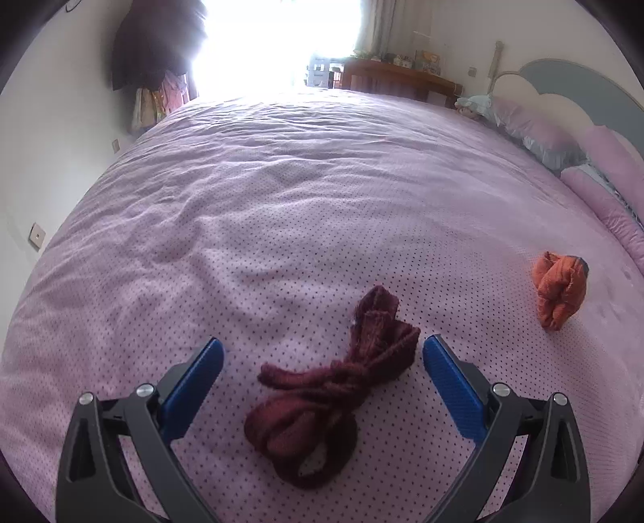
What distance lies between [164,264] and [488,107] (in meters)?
1.523

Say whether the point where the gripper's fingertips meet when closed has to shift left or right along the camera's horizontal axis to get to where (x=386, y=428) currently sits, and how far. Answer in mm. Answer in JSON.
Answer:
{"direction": "right", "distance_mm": 30}

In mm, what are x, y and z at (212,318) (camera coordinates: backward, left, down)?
(-129, 63, 28)

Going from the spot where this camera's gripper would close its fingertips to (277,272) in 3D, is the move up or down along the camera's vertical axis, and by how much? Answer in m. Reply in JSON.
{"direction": "up", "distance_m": 0.033}

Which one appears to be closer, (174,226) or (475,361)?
(475,361)

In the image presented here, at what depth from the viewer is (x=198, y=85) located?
1.446 m

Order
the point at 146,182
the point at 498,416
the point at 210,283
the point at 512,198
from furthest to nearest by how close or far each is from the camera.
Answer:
1. the point at 512,198
2. the point at 146,182
3. the point at 210,283
4. the point at 498,416

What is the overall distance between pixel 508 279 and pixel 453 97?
2155 millimetres

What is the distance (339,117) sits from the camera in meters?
0.483

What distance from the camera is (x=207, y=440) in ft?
0.276

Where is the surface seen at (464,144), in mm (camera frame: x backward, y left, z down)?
(-505, -361, -321)

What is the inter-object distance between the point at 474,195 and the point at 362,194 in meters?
0.171

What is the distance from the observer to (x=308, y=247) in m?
0.176

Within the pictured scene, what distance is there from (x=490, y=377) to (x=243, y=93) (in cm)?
110.1

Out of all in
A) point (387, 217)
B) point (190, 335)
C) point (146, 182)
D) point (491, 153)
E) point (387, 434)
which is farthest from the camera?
point (491, 153)

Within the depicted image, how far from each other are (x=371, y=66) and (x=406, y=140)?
5.027 feet

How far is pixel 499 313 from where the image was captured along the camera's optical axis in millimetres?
149

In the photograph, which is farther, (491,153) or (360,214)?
(491,153)

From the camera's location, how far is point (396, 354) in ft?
0.349

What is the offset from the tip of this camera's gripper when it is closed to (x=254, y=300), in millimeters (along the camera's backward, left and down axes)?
(-10, 40, -16)

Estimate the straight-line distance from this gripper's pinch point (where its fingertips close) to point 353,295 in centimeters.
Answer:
3.4

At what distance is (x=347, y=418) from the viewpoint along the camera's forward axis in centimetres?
9.1

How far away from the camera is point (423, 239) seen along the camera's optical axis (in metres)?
0.196

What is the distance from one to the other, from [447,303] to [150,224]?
9.91 inches

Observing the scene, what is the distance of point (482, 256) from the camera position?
19.1 cm

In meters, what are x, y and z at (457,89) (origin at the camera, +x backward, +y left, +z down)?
(-1.443, -1.117, -1.507)
